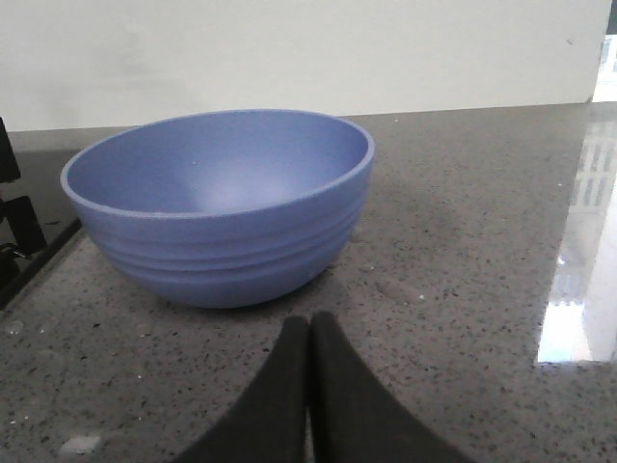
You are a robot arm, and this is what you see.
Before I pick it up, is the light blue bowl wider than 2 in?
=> yes
